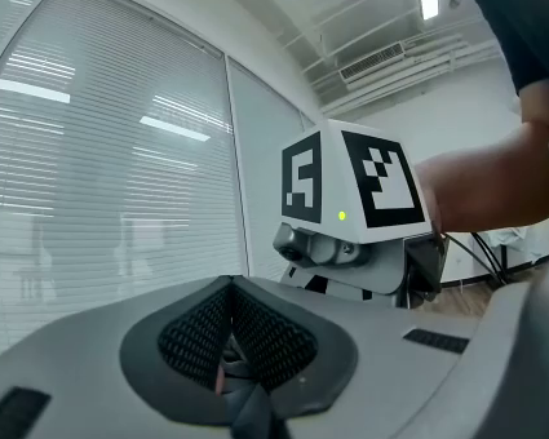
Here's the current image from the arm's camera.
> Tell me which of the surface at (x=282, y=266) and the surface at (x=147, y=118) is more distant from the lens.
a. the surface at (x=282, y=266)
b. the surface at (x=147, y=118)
a
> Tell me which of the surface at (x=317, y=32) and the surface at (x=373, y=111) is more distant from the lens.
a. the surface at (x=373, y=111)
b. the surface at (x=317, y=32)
a
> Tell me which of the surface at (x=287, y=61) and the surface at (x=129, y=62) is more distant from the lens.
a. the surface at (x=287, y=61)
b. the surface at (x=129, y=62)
a
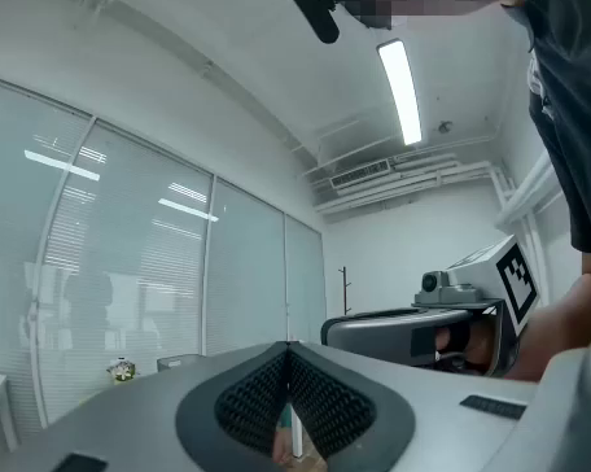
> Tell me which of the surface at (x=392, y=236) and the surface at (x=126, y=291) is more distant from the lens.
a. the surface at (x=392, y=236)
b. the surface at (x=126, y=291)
a
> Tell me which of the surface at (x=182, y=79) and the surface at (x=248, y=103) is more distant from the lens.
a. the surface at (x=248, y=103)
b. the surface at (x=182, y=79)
a
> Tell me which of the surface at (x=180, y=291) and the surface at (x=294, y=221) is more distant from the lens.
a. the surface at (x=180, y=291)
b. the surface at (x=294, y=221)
b
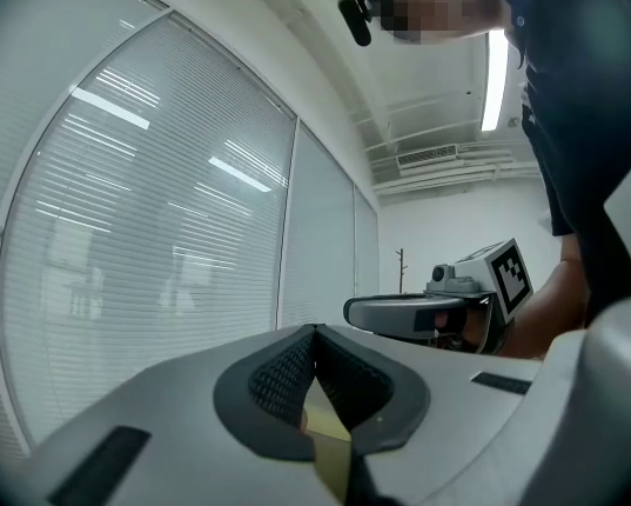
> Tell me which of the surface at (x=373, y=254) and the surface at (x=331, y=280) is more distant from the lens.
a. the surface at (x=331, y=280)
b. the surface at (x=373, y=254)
b
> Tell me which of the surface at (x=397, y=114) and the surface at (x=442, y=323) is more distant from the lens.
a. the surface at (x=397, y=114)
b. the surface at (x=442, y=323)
a
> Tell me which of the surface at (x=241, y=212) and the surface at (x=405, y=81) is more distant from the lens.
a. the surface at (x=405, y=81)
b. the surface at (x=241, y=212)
a
